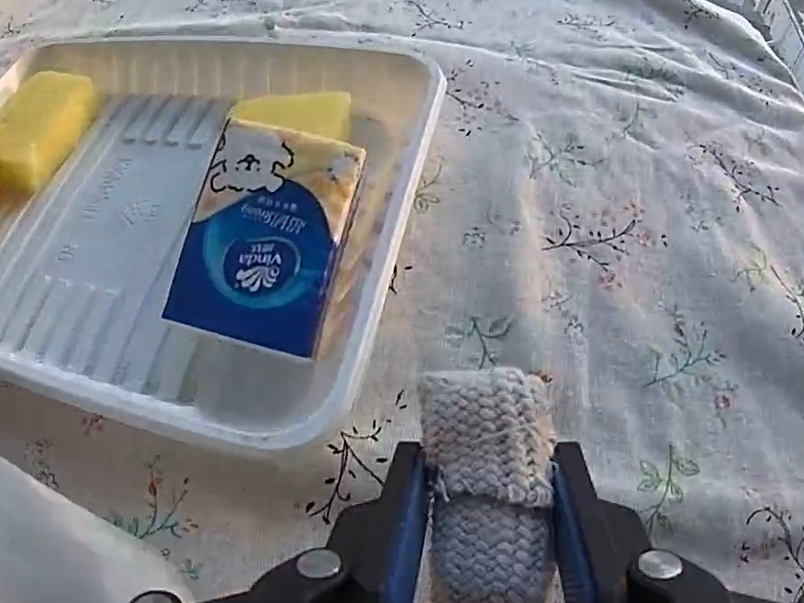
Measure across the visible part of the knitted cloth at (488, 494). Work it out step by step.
Actual span ≈ 2.3 cm
Edges: (433, 498), (551, 491)
Apparent span = √((551 − 433)² + (498 − 491)²) = 118 px
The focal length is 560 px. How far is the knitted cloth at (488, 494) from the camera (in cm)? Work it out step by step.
Depth = focal length × actual span / apparent span = 560 × 2.3 / 118 = 10.9 cm
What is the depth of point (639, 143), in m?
0.279
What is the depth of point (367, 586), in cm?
7.5
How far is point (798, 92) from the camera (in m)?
0.345
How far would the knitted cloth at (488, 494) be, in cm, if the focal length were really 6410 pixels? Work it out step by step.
Depth = focal length × actual span / apparent span = 6410 × 2.3 / 118 = 124.9 cm
